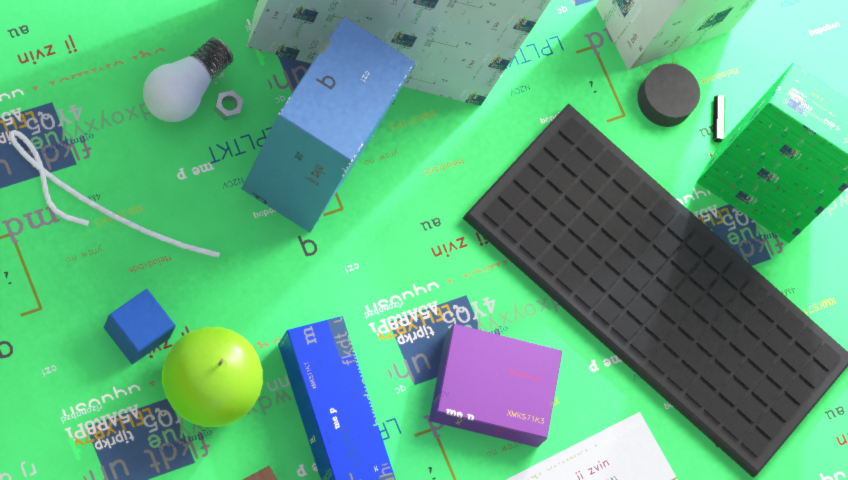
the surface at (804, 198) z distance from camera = 2.4 metres.
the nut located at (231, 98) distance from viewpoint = 2.4 metres.
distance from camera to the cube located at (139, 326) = 2.3 metres.
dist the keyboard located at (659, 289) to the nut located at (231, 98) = 0.4 metres.
